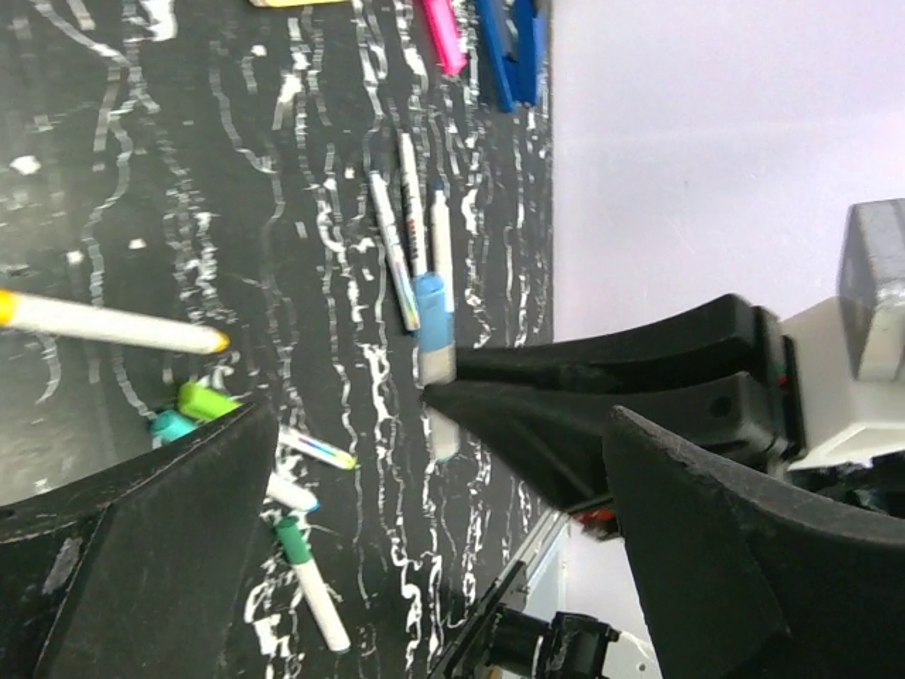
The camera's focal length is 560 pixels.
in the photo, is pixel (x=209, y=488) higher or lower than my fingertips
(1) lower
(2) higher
1
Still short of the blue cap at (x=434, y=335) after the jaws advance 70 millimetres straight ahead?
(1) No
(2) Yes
1
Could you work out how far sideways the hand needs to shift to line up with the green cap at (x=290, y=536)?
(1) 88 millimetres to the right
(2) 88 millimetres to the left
2
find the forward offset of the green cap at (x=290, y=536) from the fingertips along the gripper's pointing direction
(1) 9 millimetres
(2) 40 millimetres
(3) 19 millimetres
2
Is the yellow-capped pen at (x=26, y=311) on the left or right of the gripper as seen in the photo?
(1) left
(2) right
1
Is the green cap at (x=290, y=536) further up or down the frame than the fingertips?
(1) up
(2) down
2
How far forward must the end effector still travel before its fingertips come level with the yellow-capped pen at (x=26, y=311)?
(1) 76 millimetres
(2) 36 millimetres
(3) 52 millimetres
3
